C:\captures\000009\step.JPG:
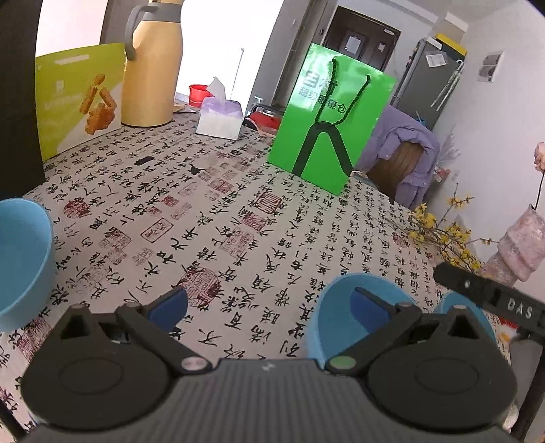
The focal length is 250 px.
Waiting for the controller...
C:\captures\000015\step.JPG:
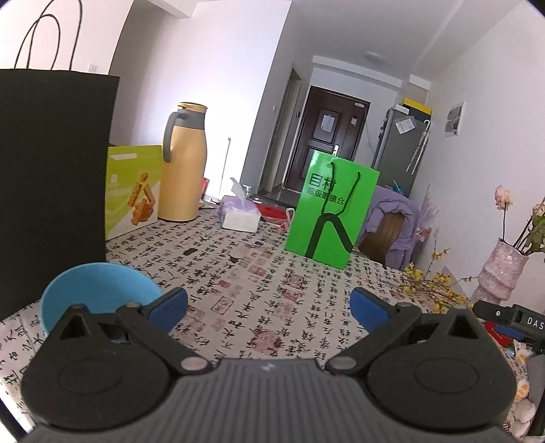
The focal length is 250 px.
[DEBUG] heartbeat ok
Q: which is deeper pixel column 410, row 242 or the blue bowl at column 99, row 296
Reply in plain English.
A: Pixel column 410, row 242, I'd say.
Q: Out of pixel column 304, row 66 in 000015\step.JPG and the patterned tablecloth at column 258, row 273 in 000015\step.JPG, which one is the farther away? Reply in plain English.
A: Pixel column 304, row 66 in 000015\step.JPG is more distant.
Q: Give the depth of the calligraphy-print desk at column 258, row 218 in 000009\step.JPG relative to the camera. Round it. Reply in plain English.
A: Close to 40 cm.
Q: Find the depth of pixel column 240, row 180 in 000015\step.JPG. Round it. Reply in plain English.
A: It's 313 cm away.
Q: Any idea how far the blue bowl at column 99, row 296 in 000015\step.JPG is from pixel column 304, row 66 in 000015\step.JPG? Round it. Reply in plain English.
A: I get 461 cm.
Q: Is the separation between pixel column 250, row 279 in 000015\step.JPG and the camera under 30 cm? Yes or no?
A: No
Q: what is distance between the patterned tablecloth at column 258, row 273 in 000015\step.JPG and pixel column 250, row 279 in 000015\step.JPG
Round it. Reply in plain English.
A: About 4 cm.
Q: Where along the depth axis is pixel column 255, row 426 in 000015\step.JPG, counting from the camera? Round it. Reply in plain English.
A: I'd estimate 4 cm.
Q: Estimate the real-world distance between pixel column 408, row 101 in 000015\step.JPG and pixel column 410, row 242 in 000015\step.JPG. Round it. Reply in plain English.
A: Close to 264 cm.
